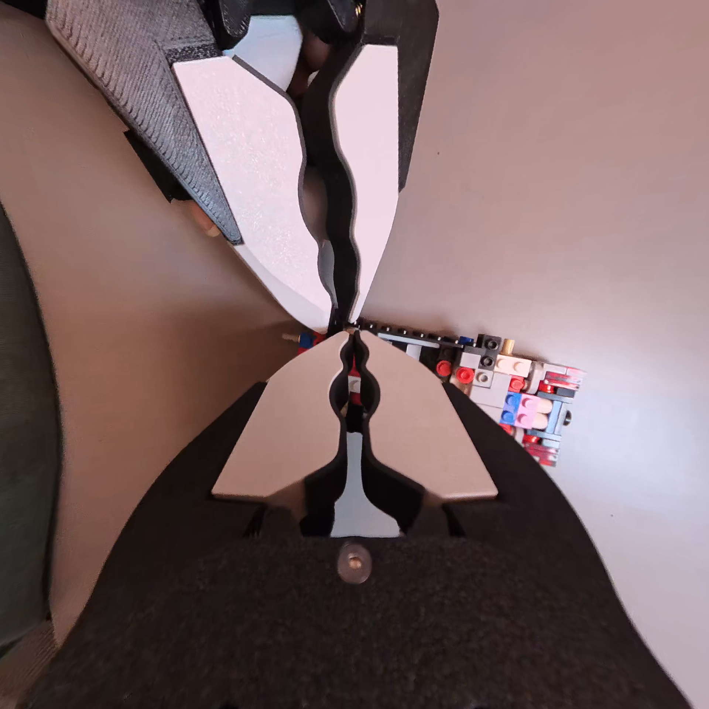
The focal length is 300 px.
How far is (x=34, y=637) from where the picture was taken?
25.0cm

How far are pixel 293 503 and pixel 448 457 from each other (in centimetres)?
3.7

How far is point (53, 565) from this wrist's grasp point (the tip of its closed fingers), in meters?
0.277

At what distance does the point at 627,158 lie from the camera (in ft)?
0.462

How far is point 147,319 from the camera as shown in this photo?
18.0cm

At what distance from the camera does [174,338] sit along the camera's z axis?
0.590ft

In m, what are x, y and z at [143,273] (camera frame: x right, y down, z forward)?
(-0.125, -0.048, 0.176)

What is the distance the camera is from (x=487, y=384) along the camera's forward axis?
0.139m

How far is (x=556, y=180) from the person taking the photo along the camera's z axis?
5.73 inches

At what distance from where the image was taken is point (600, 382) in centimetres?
15.6

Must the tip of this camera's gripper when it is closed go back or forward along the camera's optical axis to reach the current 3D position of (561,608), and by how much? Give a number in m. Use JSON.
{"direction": "back", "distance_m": 0.100}

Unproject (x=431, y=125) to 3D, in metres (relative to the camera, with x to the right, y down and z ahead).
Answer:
(0.038, -0.114, 0.148)

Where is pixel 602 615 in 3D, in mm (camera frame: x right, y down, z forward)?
(39, 41, 47)

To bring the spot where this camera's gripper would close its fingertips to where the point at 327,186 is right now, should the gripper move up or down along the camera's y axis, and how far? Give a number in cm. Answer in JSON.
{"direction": "up", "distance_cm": 5.4}

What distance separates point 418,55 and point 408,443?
0.118 m

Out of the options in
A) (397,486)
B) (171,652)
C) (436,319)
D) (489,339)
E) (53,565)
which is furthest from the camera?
(53,565)

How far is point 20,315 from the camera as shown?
17.6cm

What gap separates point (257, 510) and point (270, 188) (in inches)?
3.36

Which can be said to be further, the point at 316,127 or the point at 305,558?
the point at 316,127

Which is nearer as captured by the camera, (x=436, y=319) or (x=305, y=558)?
(x=305, y=558)

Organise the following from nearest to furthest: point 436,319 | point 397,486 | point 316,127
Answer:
1. point 397,486
2. point 316,127
3. point 436,319

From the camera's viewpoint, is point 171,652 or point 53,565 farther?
point 53,565

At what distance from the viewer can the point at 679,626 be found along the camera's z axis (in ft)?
0.557

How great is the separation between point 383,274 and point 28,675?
1.597ft

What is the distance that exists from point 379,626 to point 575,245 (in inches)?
6.98

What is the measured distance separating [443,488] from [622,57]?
206mm

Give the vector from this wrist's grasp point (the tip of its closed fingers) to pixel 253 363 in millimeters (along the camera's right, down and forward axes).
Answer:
(-59, 13, 32)
